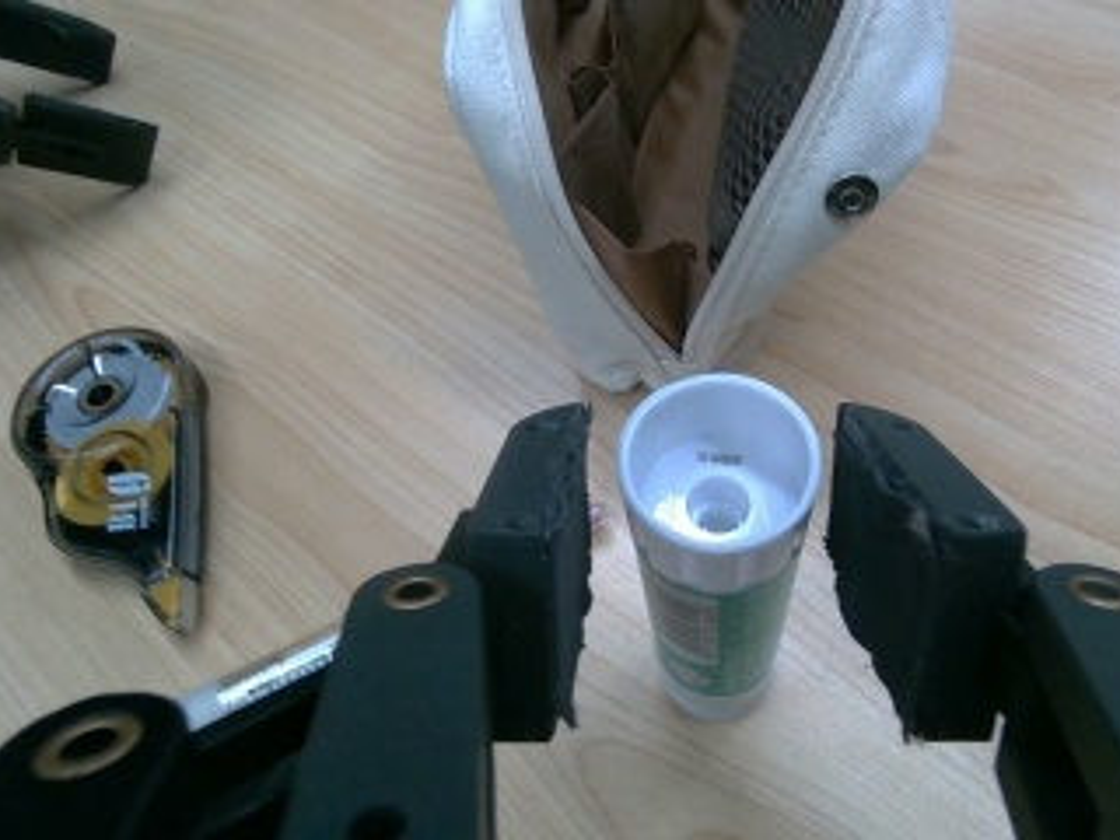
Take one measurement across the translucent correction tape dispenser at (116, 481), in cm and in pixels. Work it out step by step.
Physical span: about 4.4 cm
Edges: (40, 481), (201, 481)
Span in the image = 201 - 40 = 161 px
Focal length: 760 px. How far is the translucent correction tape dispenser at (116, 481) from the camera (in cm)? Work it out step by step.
Depth = focal length * physical span / span in the image = 760 * 4.4 / 161 = 20.8 cm
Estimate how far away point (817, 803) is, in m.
0.158
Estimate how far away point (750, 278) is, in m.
0.161
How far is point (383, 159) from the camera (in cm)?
28.2
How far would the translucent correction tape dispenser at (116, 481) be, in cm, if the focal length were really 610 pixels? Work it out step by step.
Depth = focal length * physical span / span in the image = 610 * 4.4 / 161 = 16.7 cm
